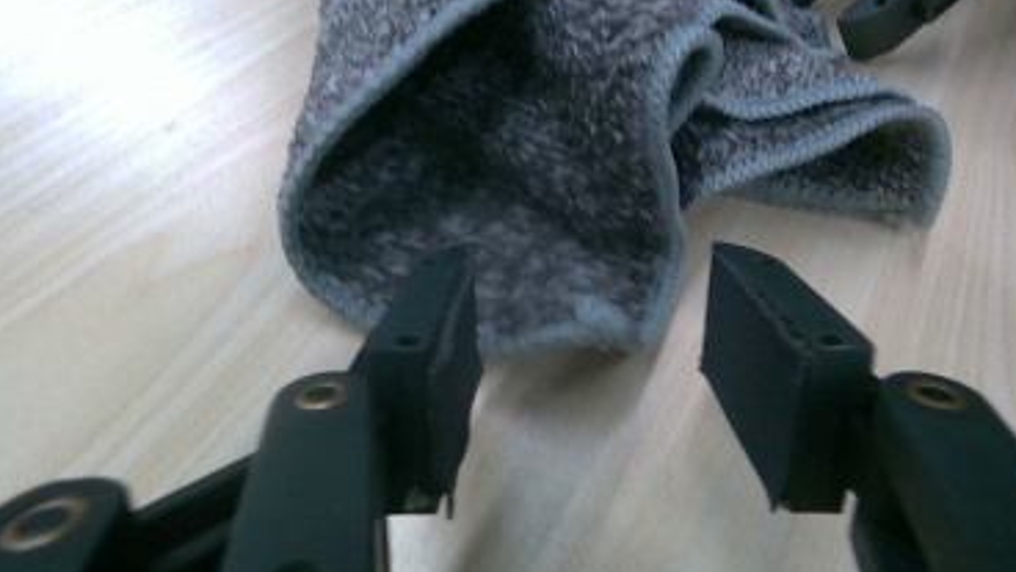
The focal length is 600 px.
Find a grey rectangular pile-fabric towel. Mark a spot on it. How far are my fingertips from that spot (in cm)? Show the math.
Where the fingertips would meet: at (590, 288), depth ≈ 11.2 cm
Grey rectangular pile-fabric towel: at (578, 75), depth ≈ 11.2 cm
Forward = object depth − fingertip depth = 11.2 − 11.2 = 0.0 cm
Right of the fingertips ≈ -0.2 cm
Down from the fingertips ≈ -4.0 cm
Total distance = √(forward² + right² + down²) = √(0.0² + (-0.2)² + (-4.0)²) = 4.0 cm
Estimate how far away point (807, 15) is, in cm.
19.8
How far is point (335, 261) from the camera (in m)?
0.130
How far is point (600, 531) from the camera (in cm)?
10.8
